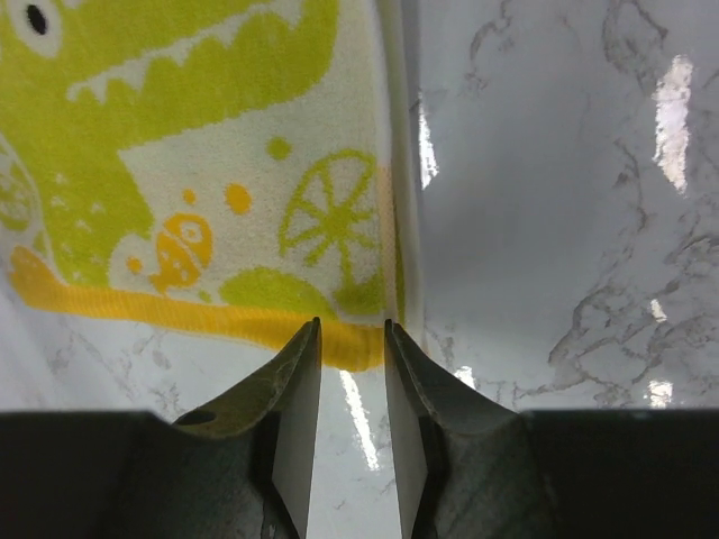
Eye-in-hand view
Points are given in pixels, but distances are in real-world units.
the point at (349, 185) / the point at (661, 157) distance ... 8.4 centimetres
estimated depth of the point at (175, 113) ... 15.3 centimetres
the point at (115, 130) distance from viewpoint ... 16.7 centimetres
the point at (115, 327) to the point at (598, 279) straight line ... 24.6 centimetres
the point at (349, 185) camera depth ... 14.1 centimetres
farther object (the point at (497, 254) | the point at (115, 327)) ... the point at (115, 327)
